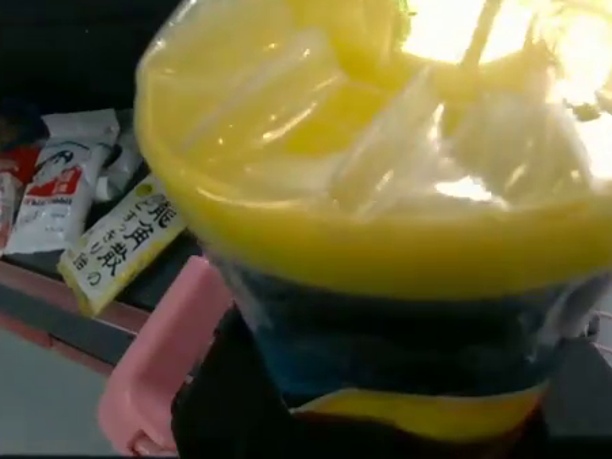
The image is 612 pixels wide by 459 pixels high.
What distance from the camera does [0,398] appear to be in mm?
1180

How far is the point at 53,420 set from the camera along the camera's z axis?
1.082 m

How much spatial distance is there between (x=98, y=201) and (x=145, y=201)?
0.312 ft

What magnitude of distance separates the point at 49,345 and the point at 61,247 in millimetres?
671

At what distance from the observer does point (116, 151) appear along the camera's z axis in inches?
25.65

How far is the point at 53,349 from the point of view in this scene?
1127 millimetres

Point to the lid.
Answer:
[432,147]

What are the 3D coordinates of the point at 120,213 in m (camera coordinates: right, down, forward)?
(-0.227, -0.019, 0.571)

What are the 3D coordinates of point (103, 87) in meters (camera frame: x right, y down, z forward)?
(-0.321, -0.227, 0.745)

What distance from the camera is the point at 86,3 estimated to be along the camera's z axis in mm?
596

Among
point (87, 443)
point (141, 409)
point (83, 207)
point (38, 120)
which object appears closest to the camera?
point (141, 409)

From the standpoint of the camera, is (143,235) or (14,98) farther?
(14,98)

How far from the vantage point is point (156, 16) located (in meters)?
0.565

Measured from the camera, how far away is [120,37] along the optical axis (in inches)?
24.73

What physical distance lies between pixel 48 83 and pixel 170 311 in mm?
776

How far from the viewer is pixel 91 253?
1.792 feet

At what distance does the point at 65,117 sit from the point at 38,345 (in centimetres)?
73.2

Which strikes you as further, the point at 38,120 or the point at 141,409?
the point at 38,120
